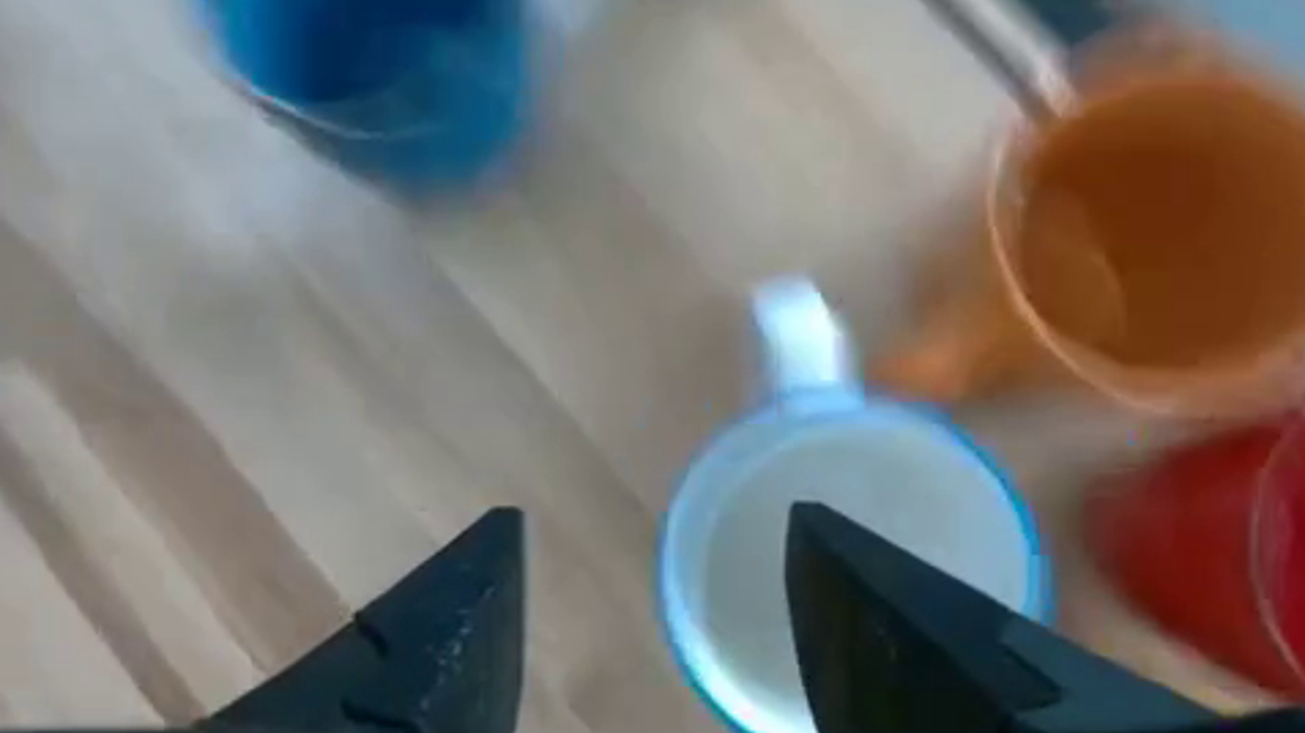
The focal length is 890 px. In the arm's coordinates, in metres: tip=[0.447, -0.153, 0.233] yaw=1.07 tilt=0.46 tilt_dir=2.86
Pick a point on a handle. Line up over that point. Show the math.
Handle: at (805, 335)
Spot straight below the gripper: (666, 510)
Error right in the picture ≈ 0.033 m
Error up in the picture ≈ 0.041 m
Picture right, in the arm's axes = (cos(yaw), sin(yaw)) = (cos(1.07), sin(1.07)) = (0.480, 0.877)
Picture up, in the arm's axes = (-sin(yaw), cos(yaw)) = (-0.877, 0.480)
Move = error right × picture right + error up × picture up = 0.033 × (0.480, 0.877) + 0.041 × (-0.877, 0.480) = (-0.020, 0.049) m
Target = tip + move = (0.447, -0.153) + (-0.020, 0.049) = (0.427, -0.104) m
Distance to move = √((-0.020)² + 0.049²) = 0.053 m
Lined up before the move (within 0.02 m)? 0.053 ≥ 0.02, so no
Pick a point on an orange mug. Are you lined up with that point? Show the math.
Orange mug: at (1155, 280)
Spot straight below the gripper: (666, 510)
Error right in the picture ≈ 0.152 m
Error up in the picture ≈ 0.067 m
Picture right, in the arm's axes = (cos(yaw), sin(yaw)) = (cos(1.07), sin(1.07)) = (0.480, 0.877)
Picture up, in the arm's axes = (-sin(yaw), cos(yaw)) = (-0.877, 0.480)
Move = error right × picture right + error up × picture up = 0.152 × (0.480, 0.877) + 0.067 × (-0.877, 0.480) = (0.014, 0.165) m
Target = tip + move = (0.447, -0.153) + (0.014, 0.165) = (0.461, 0.012) m
Distance to move = √(0.014² + 0.165²) = 0.166 m
Lined up (within 0.02 m)? 0.166 ≥ 0.02, so no
